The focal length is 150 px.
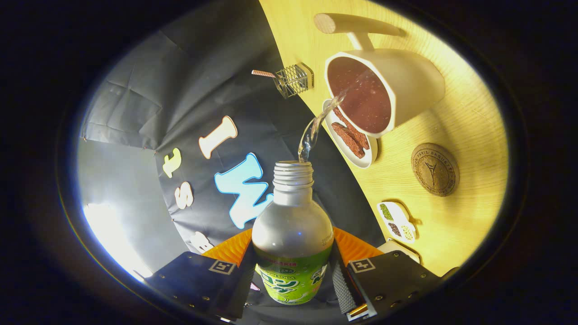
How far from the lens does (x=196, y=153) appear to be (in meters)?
0.754

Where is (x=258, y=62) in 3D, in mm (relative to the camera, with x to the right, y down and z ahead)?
(-188, -636, 567)

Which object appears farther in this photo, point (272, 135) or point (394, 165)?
point (272, 135)

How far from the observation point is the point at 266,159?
65.9 centimetres

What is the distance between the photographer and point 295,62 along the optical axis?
38.0 cm

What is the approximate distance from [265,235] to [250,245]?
2.7 centimetres

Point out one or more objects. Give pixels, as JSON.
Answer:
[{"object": "wooden cylinder", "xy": [352, 23]}, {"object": "clear plastic bottle", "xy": [292, 234]}, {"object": "round cork coaster", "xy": [435, 169]}, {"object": "white cup", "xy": [397, 85]}, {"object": "wire rack", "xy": [293, 80]}, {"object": "wooden table", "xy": [469, 122]}]

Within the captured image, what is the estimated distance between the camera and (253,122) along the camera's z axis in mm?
693

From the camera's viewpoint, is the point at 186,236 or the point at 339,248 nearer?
the point at 339,248

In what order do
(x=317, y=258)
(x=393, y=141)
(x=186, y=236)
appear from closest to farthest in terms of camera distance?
1. (x=317, y=258)
2. (x=393, y=141)
3. (x=186, y=236)

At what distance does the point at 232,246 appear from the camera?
93 mm

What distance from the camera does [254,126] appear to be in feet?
2.264

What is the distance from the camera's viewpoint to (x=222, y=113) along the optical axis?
2.435ft

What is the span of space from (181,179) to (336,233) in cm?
100.9

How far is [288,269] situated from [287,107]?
0.721m

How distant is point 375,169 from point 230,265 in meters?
0.354

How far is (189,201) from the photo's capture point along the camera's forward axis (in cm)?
73.7

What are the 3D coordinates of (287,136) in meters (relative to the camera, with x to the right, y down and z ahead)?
(-0.029, -0.165, 0.652)
